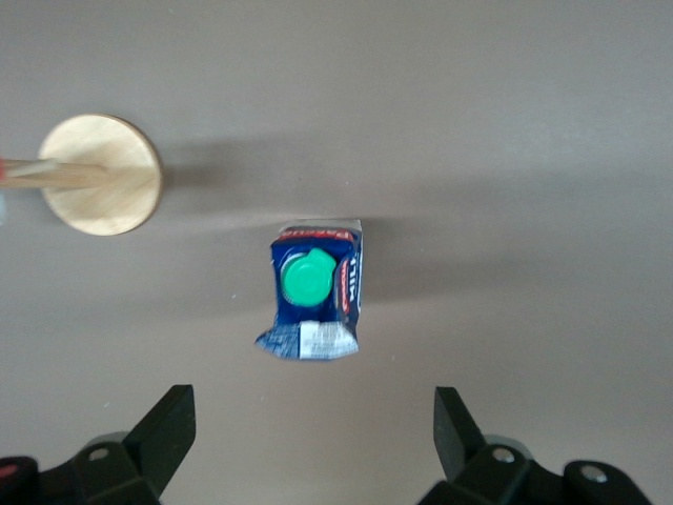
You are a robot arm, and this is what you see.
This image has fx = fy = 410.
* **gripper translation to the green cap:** left by 0.4 inches / up by 1.7 inches / forward by 3.6 inches
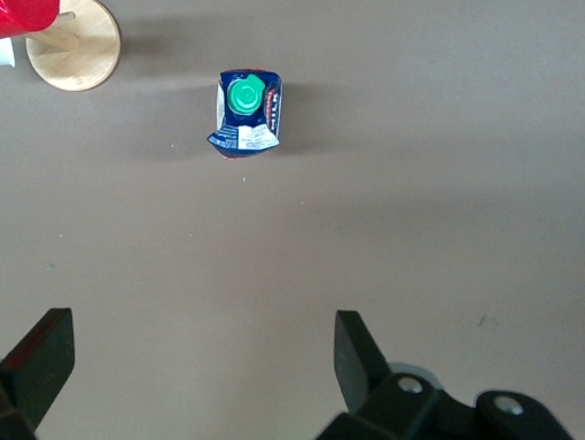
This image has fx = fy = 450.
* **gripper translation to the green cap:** right by 0.9 inches / up by 4.4 inches / forward by 9.9 inches
